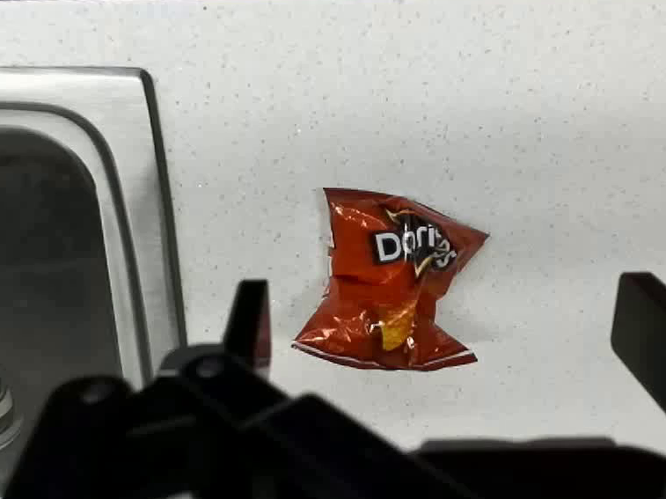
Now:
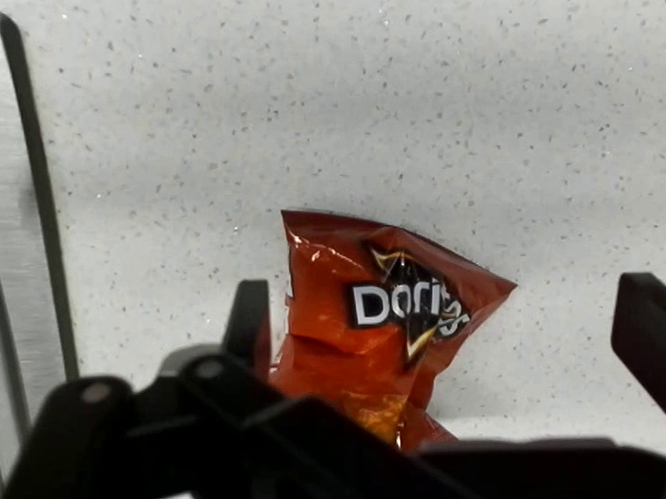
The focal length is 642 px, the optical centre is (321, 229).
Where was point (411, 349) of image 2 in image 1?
[417, 273]
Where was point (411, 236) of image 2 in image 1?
[412, 202]
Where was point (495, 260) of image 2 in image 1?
[473, 219]
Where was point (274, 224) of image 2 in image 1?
[317, 200]
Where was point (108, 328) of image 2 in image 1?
[205, 282]
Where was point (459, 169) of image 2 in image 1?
[441, 154]
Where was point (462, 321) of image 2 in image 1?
[451, 256]
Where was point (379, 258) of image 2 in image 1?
[391, 215]
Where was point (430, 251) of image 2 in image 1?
[426, 210]
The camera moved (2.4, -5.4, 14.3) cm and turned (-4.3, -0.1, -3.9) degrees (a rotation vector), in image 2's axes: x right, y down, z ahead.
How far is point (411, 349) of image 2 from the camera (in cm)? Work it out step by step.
Same point in image 1: (417, 273)
Lens distortion: small
With the camera's turn undone = (417, 273) rotated by (4.3, 0.1, 3.9) degrees = (416, 231)
Disparity in y = 231 - 349 = -118 px
Pixels from centre = 231 - 229 = 2 px
Depth = (focal length × move down - pixels from centre × move ahead) / disparity = (642 × (-5.4) - 2 × 14.3) / (-118) = (-3466.8 - 28.6) / (-118) = -3495.4 / (-118) = 29.6 cm
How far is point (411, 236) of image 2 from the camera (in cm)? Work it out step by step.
Same point in image 1: (412, 202)
Lens distortion: small
With the camera's turn undone = (412, 202) rotated by (4.3, 0.1, 3.9) degrees = (417, 160)
Disparity in y = 160 - 236 = -76 px
Pixels from centre = 160 - 229 = -69 px
Depth = (focal length × move down - pixels from centre × move ahead) / disparity = (642 × (-5.4) - (-69) × 14.3) / (-76) = (-3466.8 - (-986.7)) / (-76) = -2480.1 / (-76) = 32.6 cm
